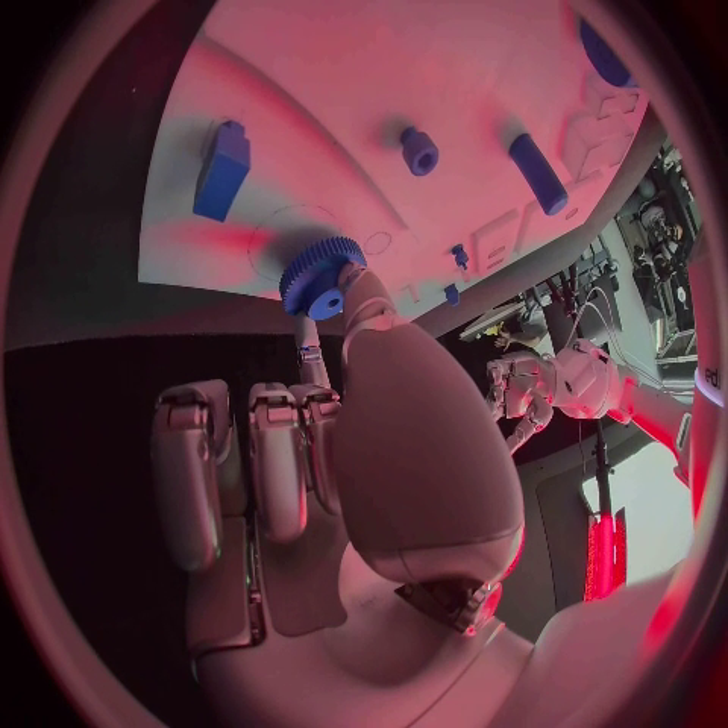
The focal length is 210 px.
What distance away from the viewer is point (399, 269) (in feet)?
0.629

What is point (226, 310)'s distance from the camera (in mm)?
149

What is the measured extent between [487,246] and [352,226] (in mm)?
159

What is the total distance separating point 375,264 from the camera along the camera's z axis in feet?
0.562

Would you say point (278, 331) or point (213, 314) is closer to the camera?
point (213, 314)

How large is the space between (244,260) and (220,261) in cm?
1.5

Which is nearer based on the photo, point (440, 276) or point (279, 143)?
point (279, 143)

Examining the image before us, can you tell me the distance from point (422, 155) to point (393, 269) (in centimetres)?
13.0

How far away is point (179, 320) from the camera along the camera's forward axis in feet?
0.423

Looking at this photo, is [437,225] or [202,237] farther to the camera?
[437,225]

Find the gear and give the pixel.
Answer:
[320, 276]

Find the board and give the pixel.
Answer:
(304, 91)

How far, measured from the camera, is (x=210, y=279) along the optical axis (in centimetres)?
11.0

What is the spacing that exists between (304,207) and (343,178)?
2.4cm

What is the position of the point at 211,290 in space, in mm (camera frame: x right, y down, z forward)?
(-105, -42, 120)

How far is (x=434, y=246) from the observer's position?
17.0 centimetres

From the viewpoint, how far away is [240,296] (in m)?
0.142

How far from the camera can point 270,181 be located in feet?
0.242

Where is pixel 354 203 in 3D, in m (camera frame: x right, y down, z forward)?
(-0.003, -0.074, 0.104)
